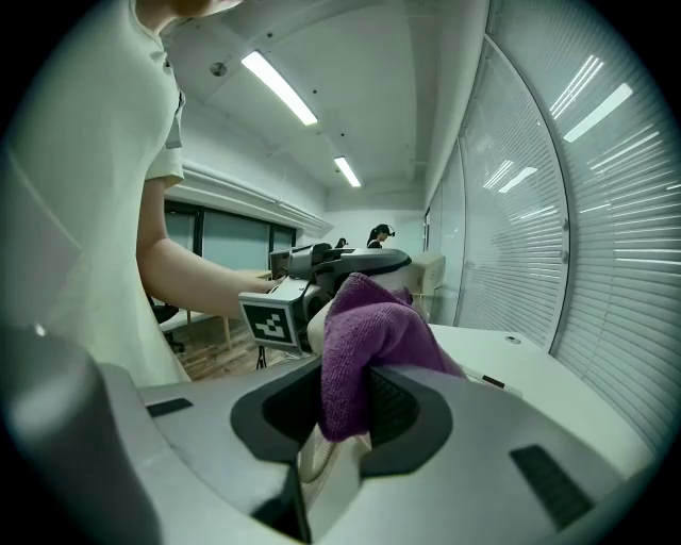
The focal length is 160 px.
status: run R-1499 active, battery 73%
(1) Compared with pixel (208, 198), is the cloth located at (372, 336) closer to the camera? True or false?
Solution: true
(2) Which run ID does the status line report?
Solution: R-1499
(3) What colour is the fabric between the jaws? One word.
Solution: Purple
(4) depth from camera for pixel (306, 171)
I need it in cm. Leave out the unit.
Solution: 387
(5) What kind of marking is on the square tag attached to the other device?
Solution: It's a black and white blocky fiducial-style pattern.
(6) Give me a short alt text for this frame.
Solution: Gripper holding a cloth in an office
